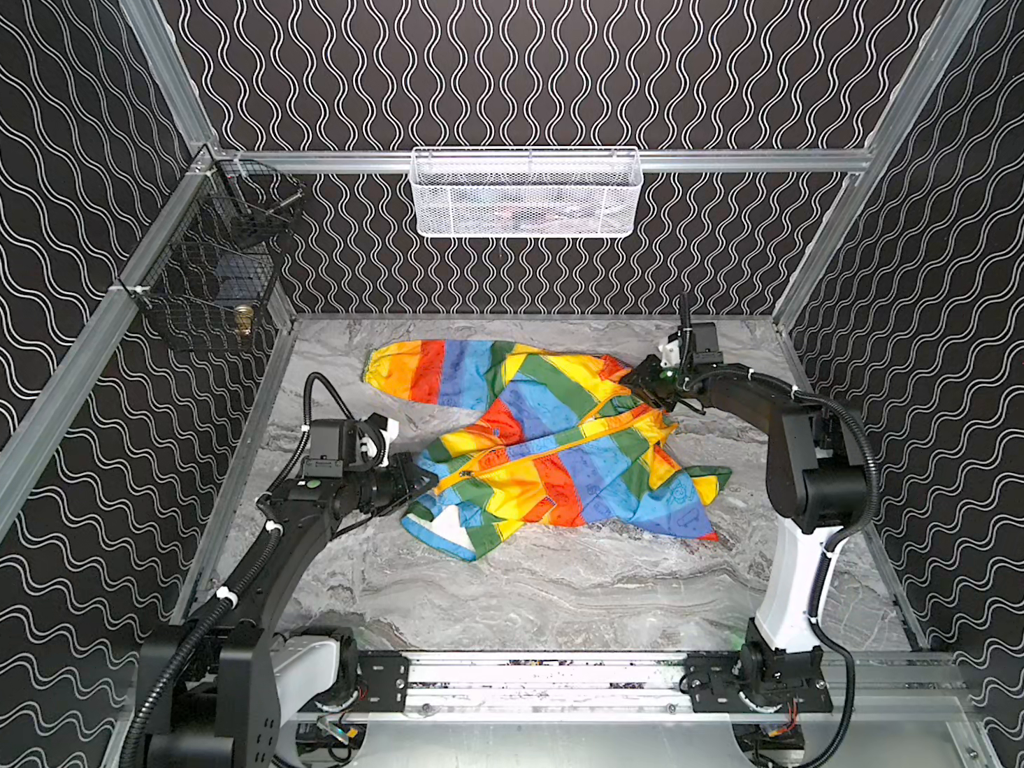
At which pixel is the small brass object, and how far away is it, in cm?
(243, 312), 82.3 cm
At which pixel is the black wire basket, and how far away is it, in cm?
(208, 286), 95.5 cm
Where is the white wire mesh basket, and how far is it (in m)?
(586, 200), 0.964 m
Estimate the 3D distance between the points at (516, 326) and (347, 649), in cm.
74.5
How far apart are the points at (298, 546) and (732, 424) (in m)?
0.838
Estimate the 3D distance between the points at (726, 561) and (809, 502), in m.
0.368
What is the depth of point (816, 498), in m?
0.550
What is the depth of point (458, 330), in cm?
120.2
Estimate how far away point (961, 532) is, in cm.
76.0
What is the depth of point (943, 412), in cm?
79.3
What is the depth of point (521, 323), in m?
1.218
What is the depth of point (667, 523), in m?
0.881
